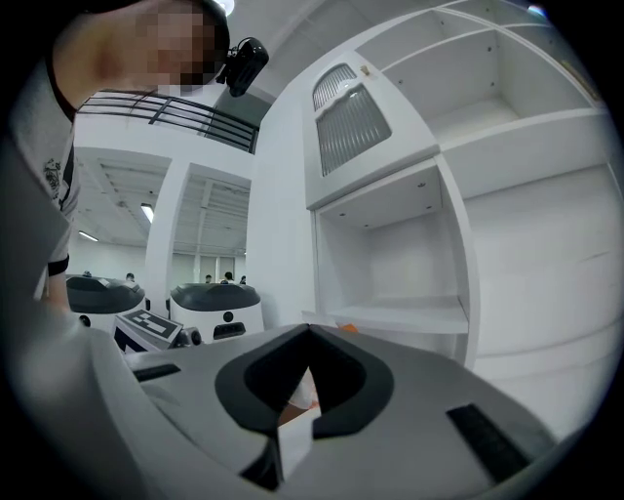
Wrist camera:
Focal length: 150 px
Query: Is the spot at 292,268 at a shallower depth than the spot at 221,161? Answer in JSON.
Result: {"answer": true}
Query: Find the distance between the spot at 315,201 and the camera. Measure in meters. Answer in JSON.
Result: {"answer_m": 0.329}
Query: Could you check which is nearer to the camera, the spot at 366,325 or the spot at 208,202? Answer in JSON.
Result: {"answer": "spot at 366,325"}
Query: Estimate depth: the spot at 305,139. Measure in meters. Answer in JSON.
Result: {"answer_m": 0.392}
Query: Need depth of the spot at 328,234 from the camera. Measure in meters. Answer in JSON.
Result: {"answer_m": 0.350}
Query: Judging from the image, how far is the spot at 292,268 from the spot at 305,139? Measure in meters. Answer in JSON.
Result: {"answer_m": 0.622}
